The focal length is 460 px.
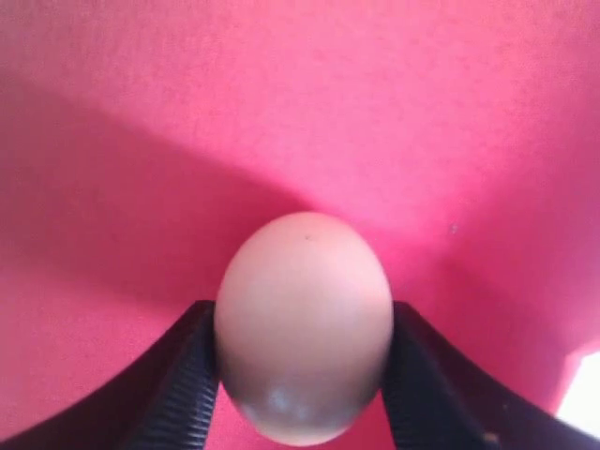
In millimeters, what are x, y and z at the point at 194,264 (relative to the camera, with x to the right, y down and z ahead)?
(-28, 16, 125)

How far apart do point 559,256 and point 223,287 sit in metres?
0.085

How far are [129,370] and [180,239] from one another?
4.4cm

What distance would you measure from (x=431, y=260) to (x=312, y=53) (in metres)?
0.061

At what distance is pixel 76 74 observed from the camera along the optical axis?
0.103m

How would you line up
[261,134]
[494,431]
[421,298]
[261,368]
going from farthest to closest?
1. [421,298]
2. [261,134]
3. [261,368]
4. [494,431]

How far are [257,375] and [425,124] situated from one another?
2.56 inches

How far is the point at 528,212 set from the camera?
4.50 inches

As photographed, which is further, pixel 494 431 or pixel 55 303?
pixel 55 303

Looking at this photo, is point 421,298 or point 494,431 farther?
point 421,298

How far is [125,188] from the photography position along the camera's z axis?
4.55 inches

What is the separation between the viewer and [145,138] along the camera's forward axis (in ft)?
0.358

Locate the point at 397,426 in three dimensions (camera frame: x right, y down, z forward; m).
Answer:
(0.017, 0.037, 0.079)

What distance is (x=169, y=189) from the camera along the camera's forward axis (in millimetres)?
115

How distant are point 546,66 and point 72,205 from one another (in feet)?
0.378

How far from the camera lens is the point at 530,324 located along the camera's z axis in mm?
124

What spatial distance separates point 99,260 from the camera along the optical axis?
12.5 cm

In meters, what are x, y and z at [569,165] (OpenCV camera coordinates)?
(0.063, -0.010, 0.109)

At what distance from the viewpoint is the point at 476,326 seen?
13.0 cm

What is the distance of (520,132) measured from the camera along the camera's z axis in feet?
0.347

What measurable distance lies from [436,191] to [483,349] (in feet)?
0.166

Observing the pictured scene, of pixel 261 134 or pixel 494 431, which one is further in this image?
pixel 261 134

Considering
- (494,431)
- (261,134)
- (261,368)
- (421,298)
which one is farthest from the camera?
(421,298)
